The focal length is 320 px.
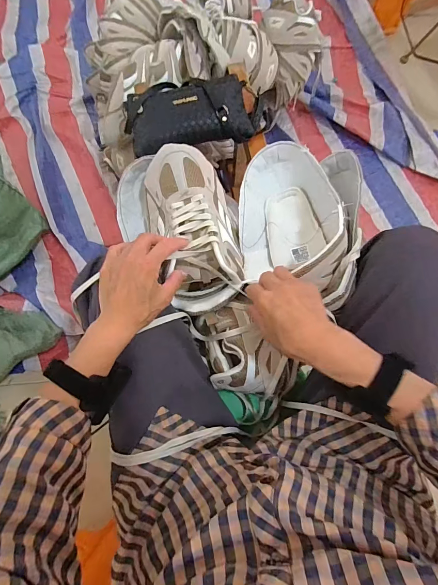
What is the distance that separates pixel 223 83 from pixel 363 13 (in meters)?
0.803

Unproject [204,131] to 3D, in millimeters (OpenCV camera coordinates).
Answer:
(-26, -282, 563)

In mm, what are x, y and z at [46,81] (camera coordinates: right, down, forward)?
(-540, -658, 977)

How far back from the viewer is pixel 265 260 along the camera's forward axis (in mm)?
510

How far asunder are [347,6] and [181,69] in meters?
0.742

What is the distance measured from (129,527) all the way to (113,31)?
0.901m

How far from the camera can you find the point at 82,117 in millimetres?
952

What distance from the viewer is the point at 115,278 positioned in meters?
0.371

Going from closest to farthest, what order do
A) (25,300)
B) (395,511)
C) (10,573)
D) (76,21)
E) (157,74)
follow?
(10,573), (395,511), (157,74), (25,300), (76,21)

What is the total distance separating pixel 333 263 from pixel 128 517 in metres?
0.402

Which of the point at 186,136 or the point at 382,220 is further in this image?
the point at 382,220

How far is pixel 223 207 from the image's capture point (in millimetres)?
476

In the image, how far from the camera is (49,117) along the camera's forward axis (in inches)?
37.56

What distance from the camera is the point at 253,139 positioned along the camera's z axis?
1.953 ft

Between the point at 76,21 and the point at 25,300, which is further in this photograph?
the point at 76,21

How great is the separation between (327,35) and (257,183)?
0.861 metres

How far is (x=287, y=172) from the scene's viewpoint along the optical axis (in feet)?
1.717

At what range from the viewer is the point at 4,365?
0.704m

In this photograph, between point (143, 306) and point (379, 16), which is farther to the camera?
point (379, 16)

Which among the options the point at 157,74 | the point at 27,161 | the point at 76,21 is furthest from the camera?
the point at 76,21

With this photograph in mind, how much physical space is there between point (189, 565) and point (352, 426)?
0.239 meters

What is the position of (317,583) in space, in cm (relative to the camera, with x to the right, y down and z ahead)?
(6.3, 18.7, 21.3)

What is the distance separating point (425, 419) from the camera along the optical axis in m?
0.298
